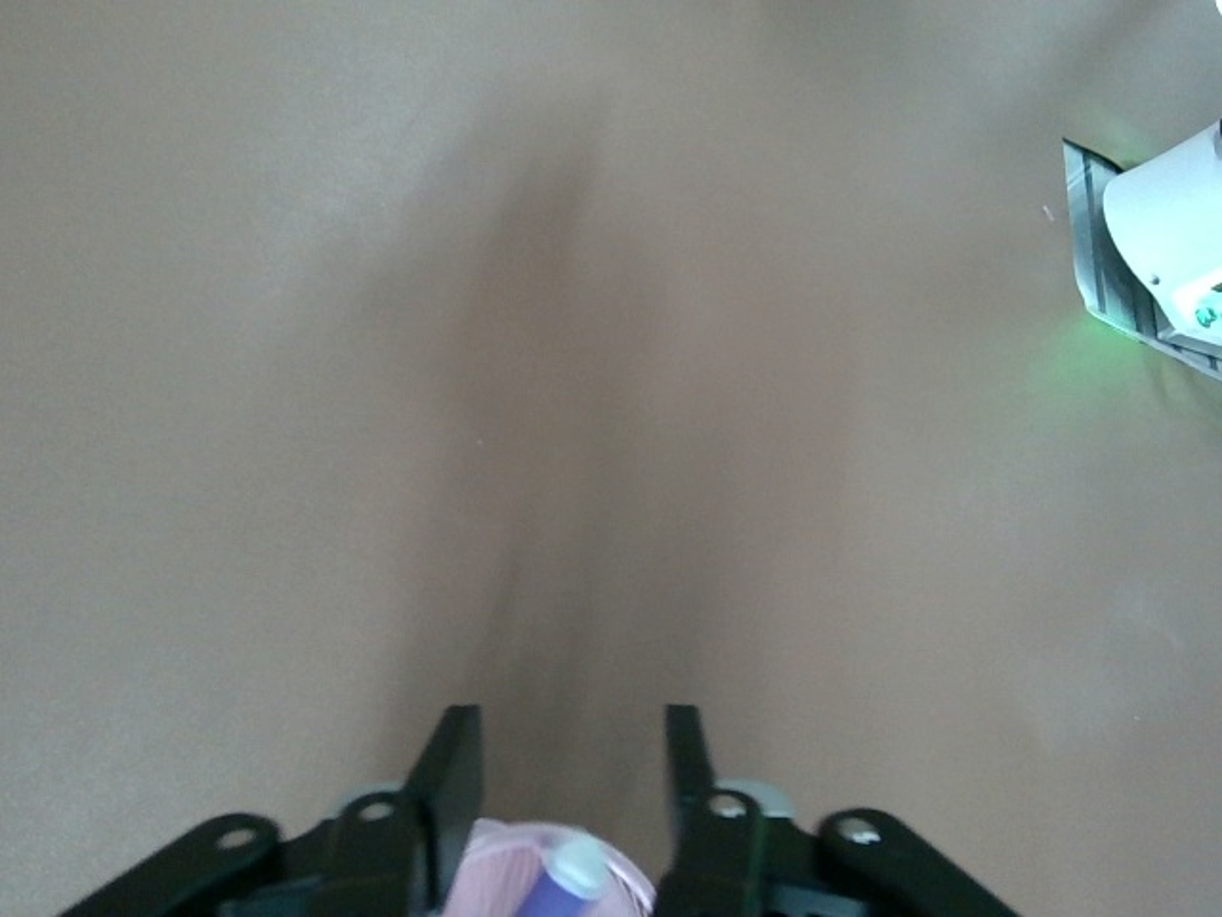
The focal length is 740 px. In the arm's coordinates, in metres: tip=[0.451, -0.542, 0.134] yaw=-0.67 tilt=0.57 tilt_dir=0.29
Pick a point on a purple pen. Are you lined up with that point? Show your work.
Purple pen: pixel (577, 881)
Where the gripper would land: (455, 752)
Error right in the picture: about 0.017 m
Error up in the picture: about -0.035 m
Picture right, in the arm's axes = (cos(yaw), sin(yaw)) = (cos(-0.67), sin(-0.67)) = (0.784, -0.621)
Picture up, in the arm's axes = (-sin(yaw), cos(yaw)) = (0.621, 0.784)
Move = error right * picture right + error up * picture up = 0.017 * (0.784, -0.621) + (-0.035) * (0.621, 0.784) = (-0.008, -0.038) m
New position = tip + move = (0.451, -0.542) + (-0.008, -0.038) = (0.443, -0.580) m
Length of the move = sqrt((-0.008)^2 + (-0.038)^2) = 0.039 m
Lined up (within 0.02 m)? 0.039 >= 0.02, so no
